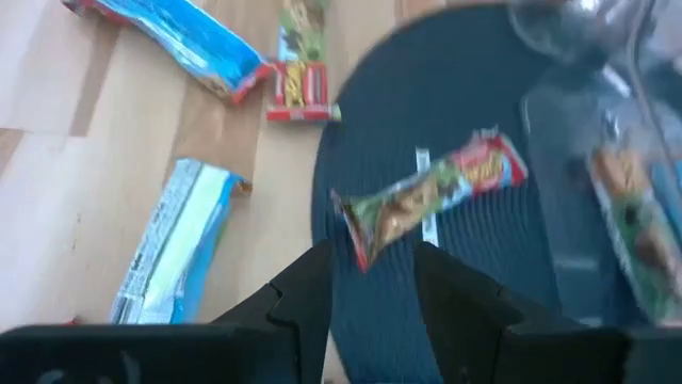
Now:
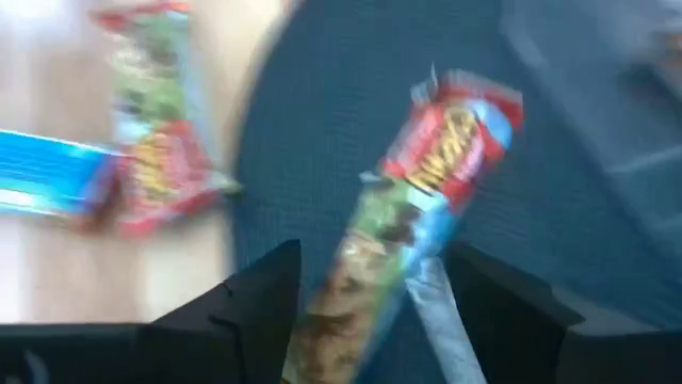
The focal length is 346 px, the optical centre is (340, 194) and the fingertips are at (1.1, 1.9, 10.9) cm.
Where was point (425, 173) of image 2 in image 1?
[469, 173]
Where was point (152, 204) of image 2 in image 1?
[291, 106]
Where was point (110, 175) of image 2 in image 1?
[261, 76]
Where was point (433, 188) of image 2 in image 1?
[469, 181]
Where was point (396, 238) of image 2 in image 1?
[444, 191]
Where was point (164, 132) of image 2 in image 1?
[309, 67]
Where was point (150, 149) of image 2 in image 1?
[297, 73]
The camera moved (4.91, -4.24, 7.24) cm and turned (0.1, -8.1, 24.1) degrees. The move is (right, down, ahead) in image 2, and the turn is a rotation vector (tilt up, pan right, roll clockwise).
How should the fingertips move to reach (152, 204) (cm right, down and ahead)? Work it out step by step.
Match in image 1: (291, 106)
Lens distortion: small
Corrected for the turn = (291, 106) rotated by (-0.1, 8.1, -24.1) degrees = (308, 125)
Disparity in x = 308 - 152 = 156 px
Pixels from centre = 308 - 340 = -32 px
Depth = (focal length * move right - pixels from centre * move ahead) / disparity = (346 * 4.91 - (-32) * 7.24) / 156 = (1698.86 - (-231.68)) / 156 = 1930.54 / 156 = 12.4 cm
Right of the camera = (x - centre x) * depth / focal length = (152 - 340) * 12.4 / 346 = -6.7 cm
Down from the camera = (y - centre y) * depth / focal length = (204 - 194) * 12.4 / 346 = 0.4 cm
Offset = (right, down, depth) - fingertips = (-6.7, 0.4, 12.4) - (1.1, 1.9, 10.9) = (-7.8, -1.5, 1.5) cm
Between the fingers? no
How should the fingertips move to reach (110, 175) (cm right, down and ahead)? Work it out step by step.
Match in image 1: (261, 76)
Lens distortion: small
Corrected for the turn = (261, 76) rotated by (-0.1, 8.1, -24.1) degrees = (270, 112)
Disparity in x = 270 - 110 = 160 px
Pixels from centre = 270 - 340 = -70 px
Depth = (focal length * move right - pixels from centre * move ahead) / disparity = (346 * 4.91 - (-70) * 7.24) / 160 = (1698.86 - (-506.8)) / 160 = 2205.66 / 160 = 13.8 cm
Right of the camera = (x - centre x) * depth / focal length = (110 - 340) * 13.8 / 346 = -9.2 cm
Down from the camera = (y - centre y) * depth / focal length = (175 - 194) * 13.8 / 346 = -0.8 cm
Offset = (right, down, depth) - fingertips = (-9.2, -0.8, 13.8) - (1.1, 1.9, 10.9) = (-10.3, -2.7, 2.9) cm
Between the fingers? no
